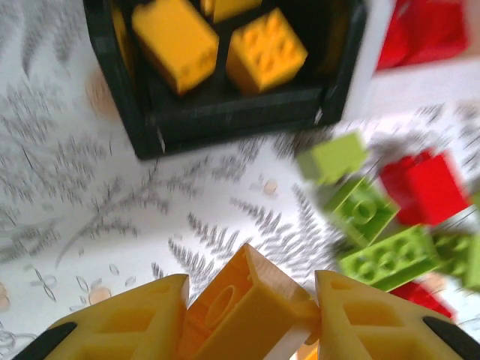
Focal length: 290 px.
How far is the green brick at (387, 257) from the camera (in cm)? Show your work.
Actual size ≈ 3.1 cm
Edges: (381, 240), (399, 286)
Size in the image = sqrt((399 - 381)^2 + (286 - 240)^2) = 49 px
Distance from the camera = focal length * actual size / size in the image = 290 * 3.1 / 49 = 18.3 cm
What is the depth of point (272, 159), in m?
0.20
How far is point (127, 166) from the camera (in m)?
0.18
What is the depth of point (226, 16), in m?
0.20
